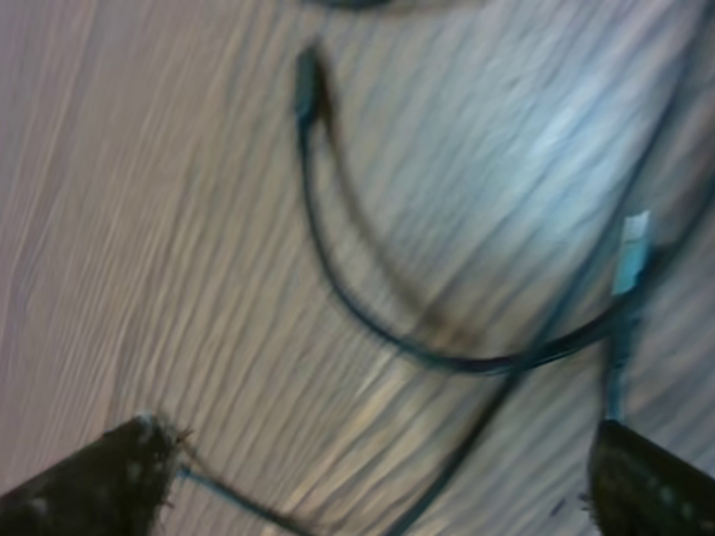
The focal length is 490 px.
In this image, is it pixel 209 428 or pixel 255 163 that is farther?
pixel 209 428

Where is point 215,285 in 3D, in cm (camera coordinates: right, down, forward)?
(-6.2, 0.7, 21.7)

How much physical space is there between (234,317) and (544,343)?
0.130m

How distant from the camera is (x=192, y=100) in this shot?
20.8cm

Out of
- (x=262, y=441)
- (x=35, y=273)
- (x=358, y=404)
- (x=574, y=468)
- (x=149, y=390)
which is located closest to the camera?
(x=574, y=468)

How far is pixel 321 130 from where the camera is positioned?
0.177 metres

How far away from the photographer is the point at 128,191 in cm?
23.8

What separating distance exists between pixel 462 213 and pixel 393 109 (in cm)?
4.2

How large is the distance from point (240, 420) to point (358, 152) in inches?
5.19

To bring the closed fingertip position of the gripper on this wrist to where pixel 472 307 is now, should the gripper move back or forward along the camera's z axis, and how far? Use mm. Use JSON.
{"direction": "forward", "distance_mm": 62}

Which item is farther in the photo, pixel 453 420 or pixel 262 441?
pixel 262 441

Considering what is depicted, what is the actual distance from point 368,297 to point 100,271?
0.531ft

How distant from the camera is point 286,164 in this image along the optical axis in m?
0.187

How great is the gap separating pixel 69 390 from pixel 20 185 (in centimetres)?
12.3

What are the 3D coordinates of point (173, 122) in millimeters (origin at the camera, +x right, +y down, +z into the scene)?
(-80, -64, 216)

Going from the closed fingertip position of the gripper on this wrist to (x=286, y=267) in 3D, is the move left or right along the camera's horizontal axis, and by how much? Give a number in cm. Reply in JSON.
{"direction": "left", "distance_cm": 3.3}

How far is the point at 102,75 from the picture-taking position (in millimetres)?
236

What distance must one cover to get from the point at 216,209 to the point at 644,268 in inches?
6.42

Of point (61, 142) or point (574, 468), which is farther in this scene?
point (61, 142)

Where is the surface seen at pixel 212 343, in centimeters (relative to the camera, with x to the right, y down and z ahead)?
(-6.5, 3.4, 22.3)

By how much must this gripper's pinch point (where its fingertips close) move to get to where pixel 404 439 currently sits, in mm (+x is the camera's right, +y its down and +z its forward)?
(12, 29, 83)

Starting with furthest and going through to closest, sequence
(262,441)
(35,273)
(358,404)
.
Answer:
(35,273) → (262,441) → (358,404)

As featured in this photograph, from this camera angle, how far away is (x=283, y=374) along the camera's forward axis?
0.204 metres

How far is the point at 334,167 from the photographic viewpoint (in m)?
0.176

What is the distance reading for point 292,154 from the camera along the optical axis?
0.185 meters

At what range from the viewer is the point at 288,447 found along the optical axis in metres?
0.209

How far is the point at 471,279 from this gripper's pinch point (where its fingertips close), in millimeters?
75
